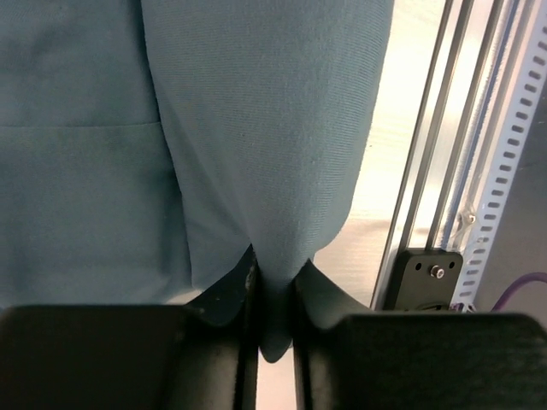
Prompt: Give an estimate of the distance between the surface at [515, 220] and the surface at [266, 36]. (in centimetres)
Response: 33.0 cm

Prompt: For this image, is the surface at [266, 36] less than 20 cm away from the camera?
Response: yes

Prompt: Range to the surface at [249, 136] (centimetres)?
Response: 9.5 cm

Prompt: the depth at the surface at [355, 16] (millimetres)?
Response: 87 mm

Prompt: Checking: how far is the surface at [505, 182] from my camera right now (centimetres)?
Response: 29.3 cm

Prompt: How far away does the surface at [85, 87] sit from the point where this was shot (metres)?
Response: 0.142 m

